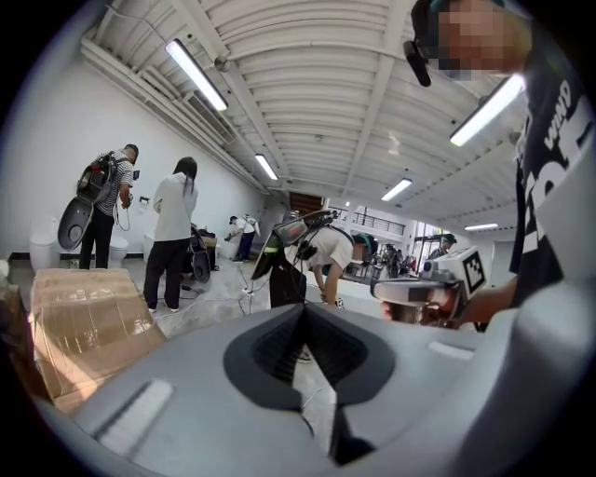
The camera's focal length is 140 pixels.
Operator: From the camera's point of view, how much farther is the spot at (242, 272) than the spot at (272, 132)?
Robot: Looks like 0.65 m.
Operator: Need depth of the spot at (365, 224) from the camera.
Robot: 5.63 m or so.
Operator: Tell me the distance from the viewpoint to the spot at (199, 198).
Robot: 2.76 m from the camera.
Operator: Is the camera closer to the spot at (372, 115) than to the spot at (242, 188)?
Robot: yes
